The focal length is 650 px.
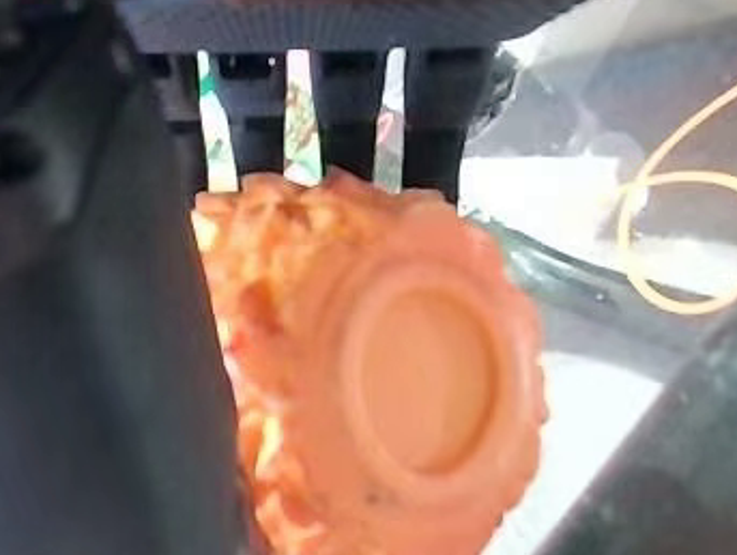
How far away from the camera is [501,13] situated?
0.237 ft

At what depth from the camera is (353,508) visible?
103mm

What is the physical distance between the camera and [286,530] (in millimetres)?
99

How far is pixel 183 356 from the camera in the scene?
0.217 ft

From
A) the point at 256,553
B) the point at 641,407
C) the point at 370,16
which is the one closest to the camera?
the point at 370,16

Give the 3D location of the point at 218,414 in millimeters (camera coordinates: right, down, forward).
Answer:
(-18, 16, 74)

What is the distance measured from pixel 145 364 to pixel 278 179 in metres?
0.07

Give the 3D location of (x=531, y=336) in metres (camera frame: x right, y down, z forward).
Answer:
(0.029, 0.010, 0.123)

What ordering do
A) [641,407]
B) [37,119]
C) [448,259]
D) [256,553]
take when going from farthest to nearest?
1. [641,407]
2. [448,259]
3. [256,553]
4. [37,119]

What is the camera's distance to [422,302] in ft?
0.38

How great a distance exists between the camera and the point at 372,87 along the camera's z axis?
0.12m

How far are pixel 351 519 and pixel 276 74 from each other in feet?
0.26

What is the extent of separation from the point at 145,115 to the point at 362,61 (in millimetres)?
62

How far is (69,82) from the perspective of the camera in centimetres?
5.0

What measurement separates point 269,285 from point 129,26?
2.10 inches

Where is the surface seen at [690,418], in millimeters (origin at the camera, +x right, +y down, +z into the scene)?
(99, 43, 221)

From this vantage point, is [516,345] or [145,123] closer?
[145,123]

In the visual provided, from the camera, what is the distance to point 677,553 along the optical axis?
0.20m

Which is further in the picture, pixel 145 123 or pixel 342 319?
pixel 342 319

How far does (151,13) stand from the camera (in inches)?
2.46
